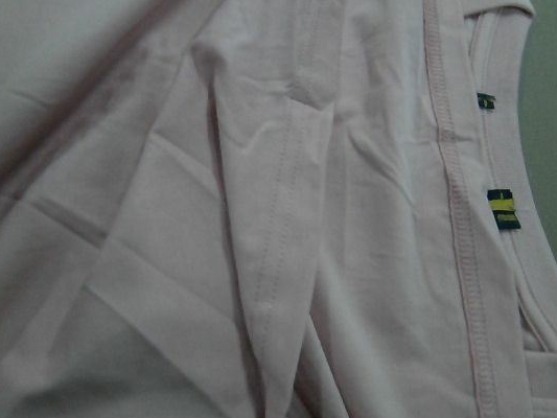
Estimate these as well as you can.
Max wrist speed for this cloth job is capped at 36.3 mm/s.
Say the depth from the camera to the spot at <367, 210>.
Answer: 192 mm
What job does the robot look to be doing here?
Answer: It looks like some kind of garment handling, maybe folding or flattening, but the exact task isn't clear.
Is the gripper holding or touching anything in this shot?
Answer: No gripper is visible in the frame, so I can't see it holding or touching anything.
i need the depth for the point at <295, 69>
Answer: 198 mm
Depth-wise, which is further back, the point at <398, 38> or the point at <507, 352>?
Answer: The point at <398, 38>
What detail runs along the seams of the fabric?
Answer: Lines of stitching
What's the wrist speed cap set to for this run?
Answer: The wrist speed cap is 36.3 mm/s.
